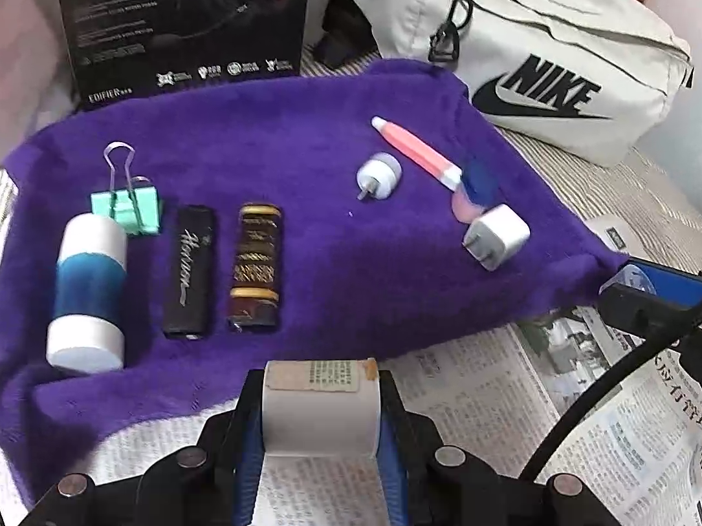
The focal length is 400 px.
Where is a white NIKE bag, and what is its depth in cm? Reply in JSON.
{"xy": [519, 26], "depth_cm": 25.4}
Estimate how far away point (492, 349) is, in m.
0.20
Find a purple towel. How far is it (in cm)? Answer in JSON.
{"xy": [312, 233], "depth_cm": 22.8}
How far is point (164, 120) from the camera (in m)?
0.25
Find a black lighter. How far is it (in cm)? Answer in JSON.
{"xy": [189, 282], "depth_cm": 18.9}
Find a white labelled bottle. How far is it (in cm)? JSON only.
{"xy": [319, 408], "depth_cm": 10.0}
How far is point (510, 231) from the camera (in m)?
0.21
